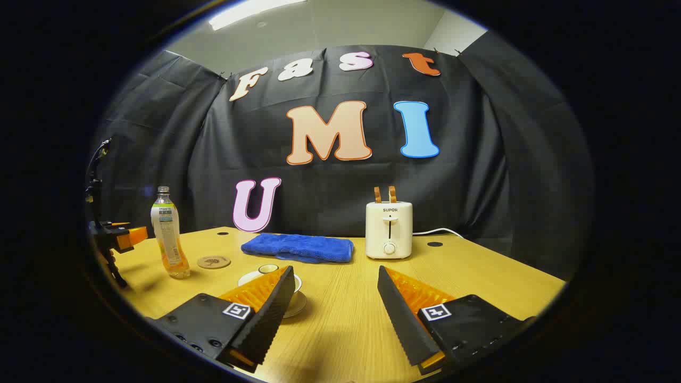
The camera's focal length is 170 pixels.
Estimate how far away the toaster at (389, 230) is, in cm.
47.4
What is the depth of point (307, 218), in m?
0.806
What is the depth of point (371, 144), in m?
0.705
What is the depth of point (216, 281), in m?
0.255
